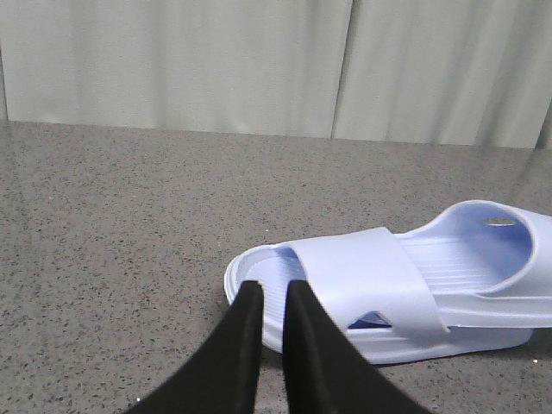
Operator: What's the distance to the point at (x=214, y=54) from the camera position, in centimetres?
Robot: 56.7
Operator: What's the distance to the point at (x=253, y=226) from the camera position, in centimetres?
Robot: 41.0
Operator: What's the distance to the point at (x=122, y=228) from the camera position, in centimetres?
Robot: 37.7
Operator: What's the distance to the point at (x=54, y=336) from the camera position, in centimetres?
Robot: 26.6
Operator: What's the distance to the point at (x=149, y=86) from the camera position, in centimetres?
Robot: 56.6
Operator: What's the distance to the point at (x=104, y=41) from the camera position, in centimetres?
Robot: 52.5
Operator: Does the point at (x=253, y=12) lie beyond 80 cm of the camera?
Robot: No
